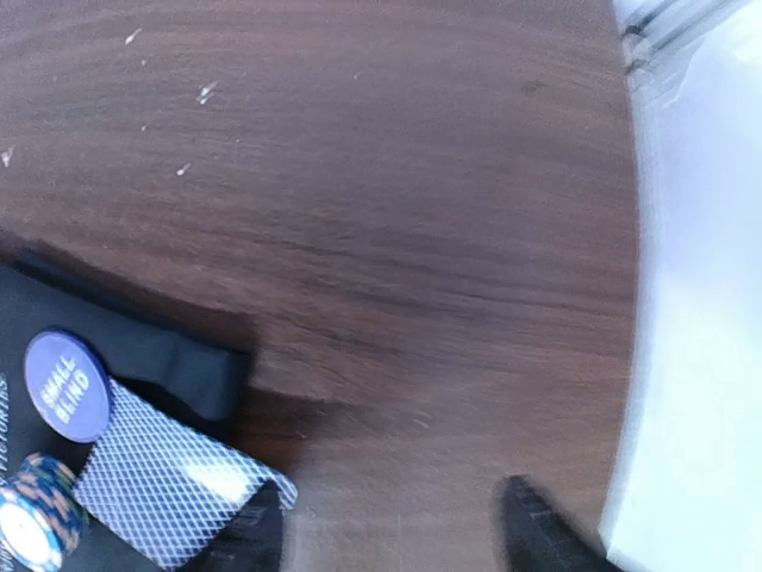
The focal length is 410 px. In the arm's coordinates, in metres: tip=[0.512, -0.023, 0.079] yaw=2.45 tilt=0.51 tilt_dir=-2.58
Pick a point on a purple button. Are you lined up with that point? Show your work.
Purple button: at (68, 384)
Going straight down, the gripper lands at: (366, 434)
Gap right in the picture ≈ -0.122 m
Gap up in the picture ≈ 0.019 m
Picture right, in the arm's axes = (cos(yaw), sin(yaw)) = (cos(2.45), sin(2.45)) = (-0.770, 0.638)
Picture up, in the arm's axes = (-sin(yaw), cos(yaw)) = (-0.638, -0.770)
Move = gap right × picture right + gap up × picture up = -0.122 × (-0.770, 0.638) + 0.019 × (-0.638, -0.770) = (0.082, -0.092) m
Target = tip + move = (0.512, -0.023) + (0.082, -0.092) = (0.594, -0.115) m
Length of the move = √(0.082² + (-0.092)²) = 0.123 m
Lined up (within 0.02 m)? 0.123 ≥ 0.02, so no
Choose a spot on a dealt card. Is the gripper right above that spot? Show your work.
Dealt card: at (179, 483)
Going straight down, the gripper lands at: (366, 434)
Gap right in the picture ≈ -0.070 m
Gap up in the picture ≈ -0.014 m
Picture right, in the arm's axes = (cos(yaw), sin(yaw)) = (cos(2.45), sin(2.45)) = (-0.770, 0.638)
Picture up, in the arm's axes = (-sin(yaw), cos(yaw)) = (-0.638, -0.770)
Move = gap right × picture right + gap up × picture up = -0.070 × (-0.770, 0.638) + (-0.014) × (-0.638, -0.770) = (0.063, -0.034) m
Target = tip + move = (0.512, -0.023) + (0.063, -0.034) = (0.575, -0.057) m
Length of the move = √(0.063² + (-0.034)²) = 0.072 m
Lined up (within 0.02 m)? 0.072 ≥ 0.02, so no
